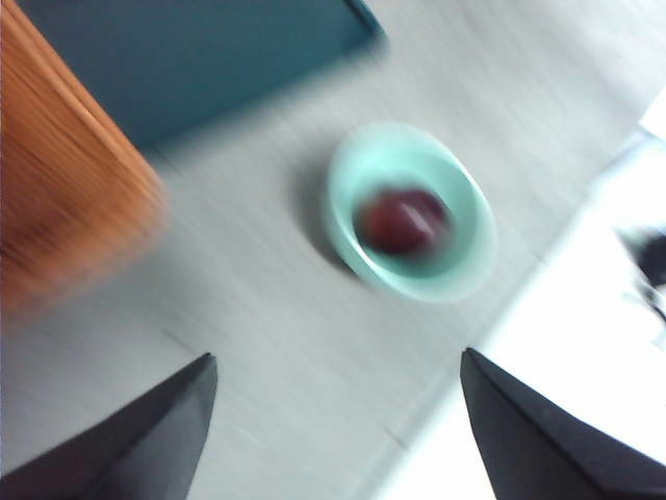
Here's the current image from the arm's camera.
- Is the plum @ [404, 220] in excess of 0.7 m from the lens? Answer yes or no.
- No
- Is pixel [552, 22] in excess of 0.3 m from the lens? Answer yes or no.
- Yes
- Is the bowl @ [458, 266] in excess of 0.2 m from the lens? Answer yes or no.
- Yes
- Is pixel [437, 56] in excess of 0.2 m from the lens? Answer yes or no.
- Yes
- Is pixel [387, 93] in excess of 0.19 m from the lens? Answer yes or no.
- Yes
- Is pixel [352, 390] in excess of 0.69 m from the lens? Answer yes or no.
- No
